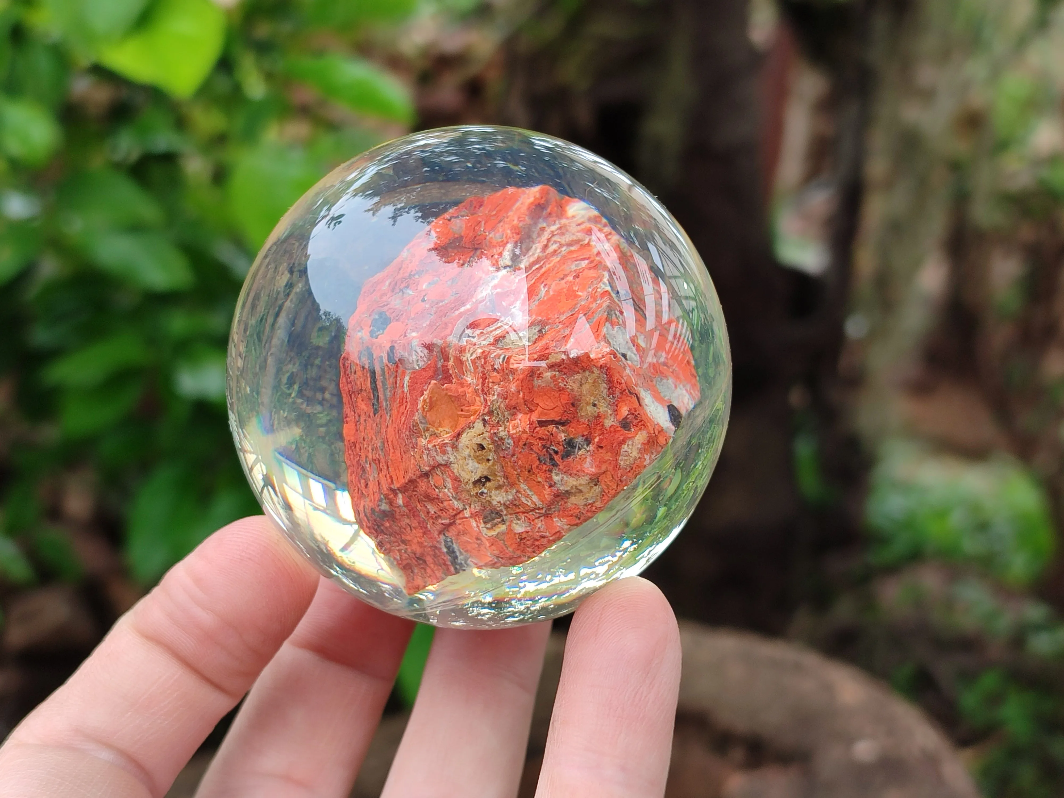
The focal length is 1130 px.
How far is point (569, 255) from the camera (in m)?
0.15
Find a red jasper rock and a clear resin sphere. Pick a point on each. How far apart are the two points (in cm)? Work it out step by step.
Red jasper rock: pixel (507, 384), depth ≈ 14.5 cm
Clear resin sphere: pixel (479, 377), depth ≈ 14.5 cm
Gap across the image ≈ 0.4 cm
Depth gap = 14.5 - 14.5 = 0.0 cm
Total distance = sqrt(gap across the image^2 + depth gap^2) = sqrt(0.4^2 + 0.0^2) = 0.4 cm
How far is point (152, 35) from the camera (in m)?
0.18
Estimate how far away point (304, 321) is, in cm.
15.2
